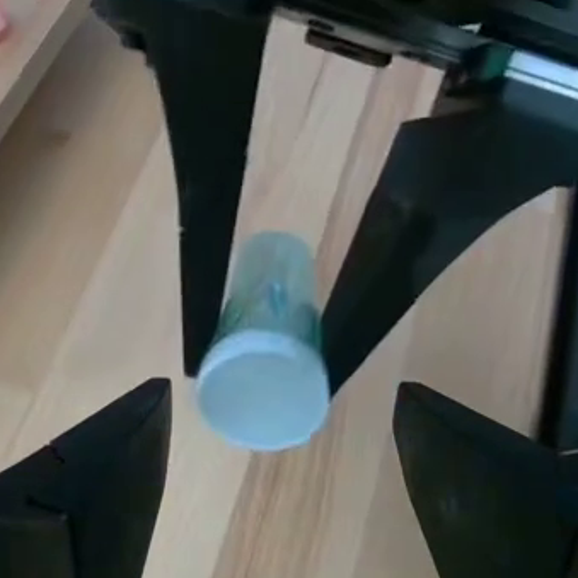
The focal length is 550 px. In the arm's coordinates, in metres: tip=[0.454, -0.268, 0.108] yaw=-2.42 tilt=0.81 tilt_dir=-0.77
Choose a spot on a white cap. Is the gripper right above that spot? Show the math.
White cap: at (260, 386)
Where the gripper would land: (284, 402)
Gap right in the picture ≈ -0.005 m
Gap up in the picture ≈ 0.003 m
Picture right, in the arm's axes = (cos(yaw), sin(yaw)) = (cos(-2.42), sin(-2.42)) = (-0.751, -0.661)
Picture up, in the arm's axes = (-sin(yaw), cos(yaw)) = (0.661, -0.751)
Move = gap right × picture right + gap up × picture up = -0.005 × (-0.751, -0.661) + 0.003 × (0.661, -0.751) = (0.006, 0.001) m
Goal = tip + move = (0.454, -0.268) + (0.006, 0.001) = (0.460, -0.267) m
Distance to move = √(0.006² + 0.001²) = 0.006 m
Lined up (within 0.02 m)? 0.006 < 0.02, so yes
